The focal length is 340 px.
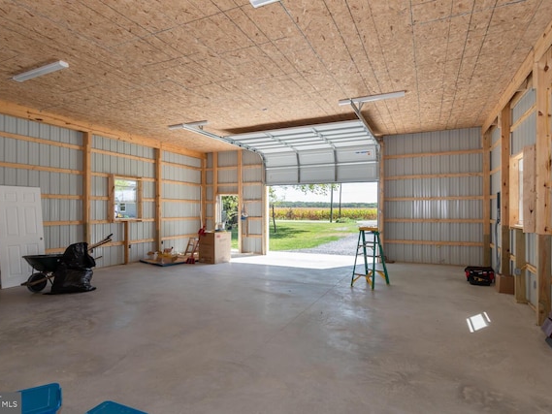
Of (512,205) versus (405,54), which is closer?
(405,54)

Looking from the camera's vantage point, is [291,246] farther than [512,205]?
Yes

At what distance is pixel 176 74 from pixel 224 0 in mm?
2159

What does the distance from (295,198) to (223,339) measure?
1059 inches

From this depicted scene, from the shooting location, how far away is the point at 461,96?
663 cm

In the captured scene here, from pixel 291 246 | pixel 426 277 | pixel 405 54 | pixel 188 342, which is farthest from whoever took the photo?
pixel 291 246

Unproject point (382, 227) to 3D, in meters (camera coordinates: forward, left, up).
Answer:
(9.93, -3.10, -0.59)

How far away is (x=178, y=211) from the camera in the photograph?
450 inches

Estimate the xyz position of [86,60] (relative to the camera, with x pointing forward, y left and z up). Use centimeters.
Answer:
(487, 279, 216)

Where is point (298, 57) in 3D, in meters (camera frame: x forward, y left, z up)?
(4.88, -0.32, 2.15)

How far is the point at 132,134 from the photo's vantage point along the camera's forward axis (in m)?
9.47

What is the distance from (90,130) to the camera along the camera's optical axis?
8293 mm

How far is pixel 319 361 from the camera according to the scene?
336 centimetres

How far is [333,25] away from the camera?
405 centimetres

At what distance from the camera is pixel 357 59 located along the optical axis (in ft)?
16.3

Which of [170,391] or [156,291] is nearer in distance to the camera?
[170,391]

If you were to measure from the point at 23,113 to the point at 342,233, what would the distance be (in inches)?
717

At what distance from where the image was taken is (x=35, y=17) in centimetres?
377

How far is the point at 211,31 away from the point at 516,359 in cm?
493

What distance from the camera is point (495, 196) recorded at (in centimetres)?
807

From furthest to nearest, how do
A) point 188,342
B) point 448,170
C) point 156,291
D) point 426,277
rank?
point 448,170
point 426,277
point 156,291
point 188,342

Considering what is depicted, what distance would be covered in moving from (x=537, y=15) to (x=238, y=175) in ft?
30.6

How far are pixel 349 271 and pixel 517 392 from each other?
527cm
